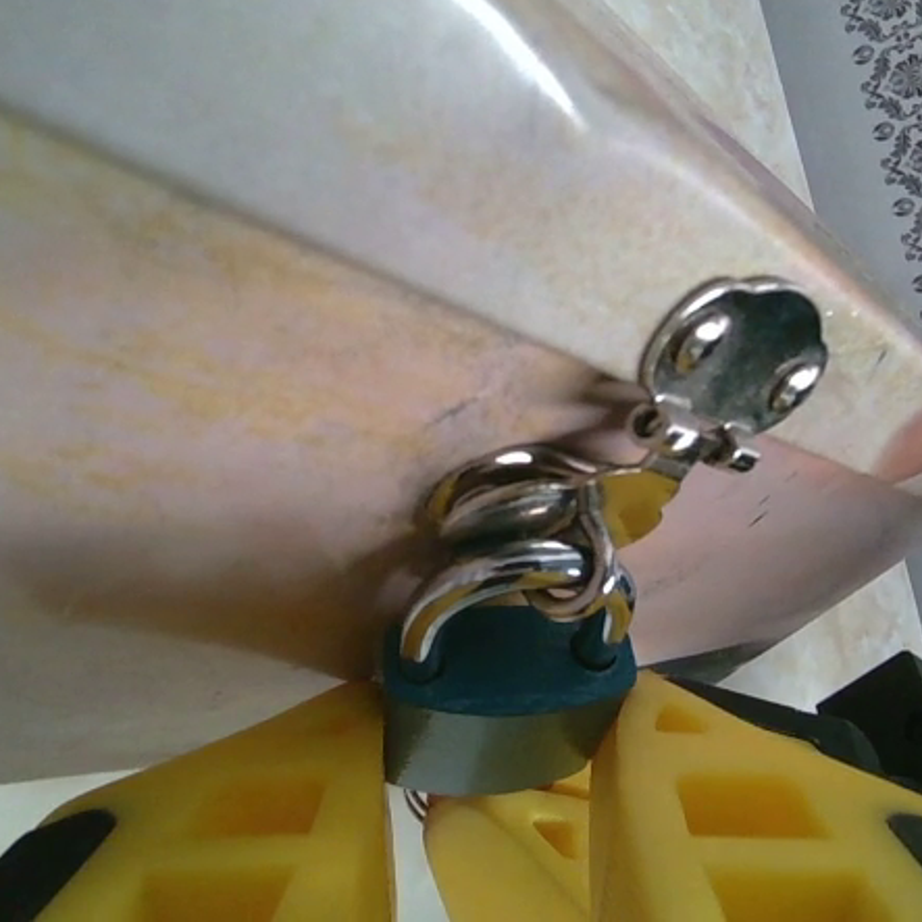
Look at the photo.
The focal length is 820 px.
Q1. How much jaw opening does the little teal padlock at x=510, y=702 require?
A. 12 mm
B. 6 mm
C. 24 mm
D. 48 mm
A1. C.

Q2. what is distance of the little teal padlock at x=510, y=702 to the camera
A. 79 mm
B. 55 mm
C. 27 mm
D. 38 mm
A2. A.

